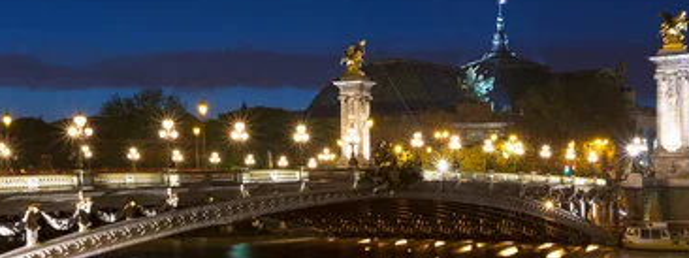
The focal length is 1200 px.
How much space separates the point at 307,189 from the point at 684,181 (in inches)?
1477

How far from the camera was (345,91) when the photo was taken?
66054mm

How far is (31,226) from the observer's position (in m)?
29.8

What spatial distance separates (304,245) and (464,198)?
66.3ft

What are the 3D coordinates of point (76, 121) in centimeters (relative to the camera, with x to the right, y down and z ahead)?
(-784, -22, 3495)

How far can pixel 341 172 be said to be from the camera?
163 feet

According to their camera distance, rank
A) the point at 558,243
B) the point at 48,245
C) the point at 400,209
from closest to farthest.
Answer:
the point at 48,245
the point at 400,209
the point at 558,243

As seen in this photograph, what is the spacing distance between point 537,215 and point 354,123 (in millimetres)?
11363

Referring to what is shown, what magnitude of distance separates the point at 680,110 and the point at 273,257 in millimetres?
29146

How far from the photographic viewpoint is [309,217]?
5895cm

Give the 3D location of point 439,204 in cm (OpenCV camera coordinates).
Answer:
(464, 368, 5900)

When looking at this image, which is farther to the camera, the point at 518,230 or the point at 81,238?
the point at 518,230

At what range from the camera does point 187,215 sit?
35910 mm

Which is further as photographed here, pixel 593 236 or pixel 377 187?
pixel 593 236

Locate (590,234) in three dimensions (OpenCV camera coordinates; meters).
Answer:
(13.99, 6.01, 69.02)

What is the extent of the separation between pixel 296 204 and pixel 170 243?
3574 cm

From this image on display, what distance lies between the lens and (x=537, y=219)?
66.5m

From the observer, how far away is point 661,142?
7871cm

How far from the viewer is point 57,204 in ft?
105

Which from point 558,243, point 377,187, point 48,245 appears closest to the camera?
point 48,245

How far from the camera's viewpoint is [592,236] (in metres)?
69.3

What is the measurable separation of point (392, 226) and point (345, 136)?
11123 millimetres
